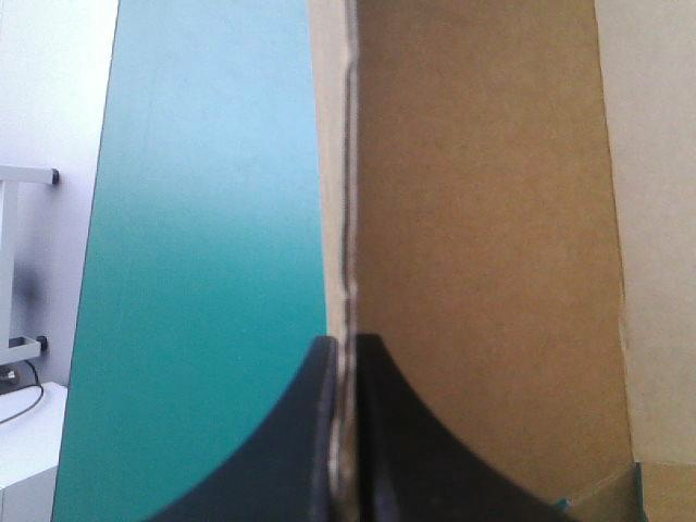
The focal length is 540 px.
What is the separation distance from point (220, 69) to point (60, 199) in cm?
155.6

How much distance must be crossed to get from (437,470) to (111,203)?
430 millimetres

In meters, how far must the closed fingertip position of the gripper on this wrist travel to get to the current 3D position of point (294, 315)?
0.243

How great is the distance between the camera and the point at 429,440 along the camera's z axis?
0.250 feet

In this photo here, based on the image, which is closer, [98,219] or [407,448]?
[407,448]

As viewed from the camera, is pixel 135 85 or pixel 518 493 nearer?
pixel 518 493

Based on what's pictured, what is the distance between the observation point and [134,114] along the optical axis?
428mm

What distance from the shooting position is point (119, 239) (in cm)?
43.9

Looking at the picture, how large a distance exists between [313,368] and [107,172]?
40.2 cm

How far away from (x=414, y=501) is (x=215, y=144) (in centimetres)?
35.3

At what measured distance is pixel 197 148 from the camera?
1.297 feet

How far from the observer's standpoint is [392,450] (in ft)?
0.242

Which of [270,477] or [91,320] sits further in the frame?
[91,320]

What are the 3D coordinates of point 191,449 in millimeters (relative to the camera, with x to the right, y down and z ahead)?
(-114, 163, 408)

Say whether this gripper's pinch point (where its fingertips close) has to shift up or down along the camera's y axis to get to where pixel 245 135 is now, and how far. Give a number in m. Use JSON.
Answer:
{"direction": "up", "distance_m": 0.100}

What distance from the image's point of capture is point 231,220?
15.03 inches

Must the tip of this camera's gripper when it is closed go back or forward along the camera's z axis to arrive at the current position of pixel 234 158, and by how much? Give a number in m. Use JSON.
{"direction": "forward", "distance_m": 0.258}

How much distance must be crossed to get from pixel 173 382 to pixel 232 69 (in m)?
0.239

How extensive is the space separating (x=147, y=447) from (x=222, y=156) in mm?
242

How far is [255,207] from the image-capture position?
1.215 feet

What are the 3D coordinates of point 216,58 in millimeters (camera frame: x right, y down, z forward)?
(-90, -125, 383)

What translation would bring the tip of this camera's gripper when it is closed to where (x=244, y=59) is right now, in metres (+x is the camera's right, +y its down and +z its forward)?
(-0.070, -0.152, 0.251)

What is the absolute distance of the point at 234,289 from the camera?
0.384 m

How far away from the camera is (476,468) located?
6.9 centimetres

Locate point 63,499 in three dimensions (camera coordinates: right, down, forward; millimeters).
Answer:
(-249, 237, 483)
